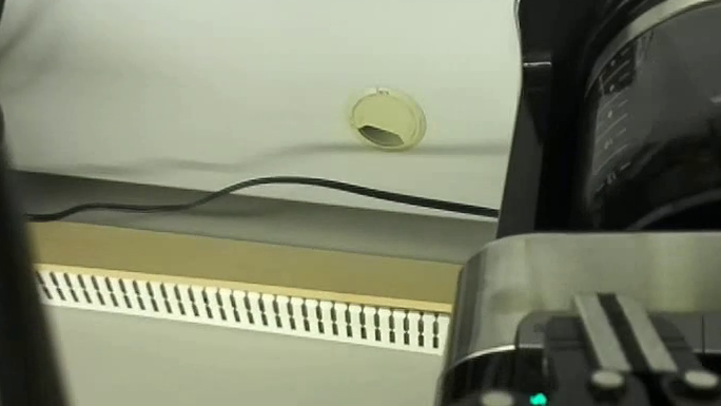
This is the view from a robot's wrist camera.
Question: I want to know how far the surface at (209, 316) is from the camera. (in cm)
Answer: 71.1 cm.

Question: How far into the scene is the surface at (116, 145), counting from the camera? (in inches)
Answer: 32.7 in.

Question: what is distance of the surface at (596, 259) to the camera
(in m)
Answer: 0.227 m.

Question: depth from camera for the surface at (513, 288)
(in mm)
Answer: 230 mm.

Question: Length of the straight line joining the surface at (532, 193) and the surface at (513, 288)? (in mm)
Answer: 126 mm.

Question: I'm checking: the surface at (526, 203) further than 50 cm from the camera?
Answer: No.

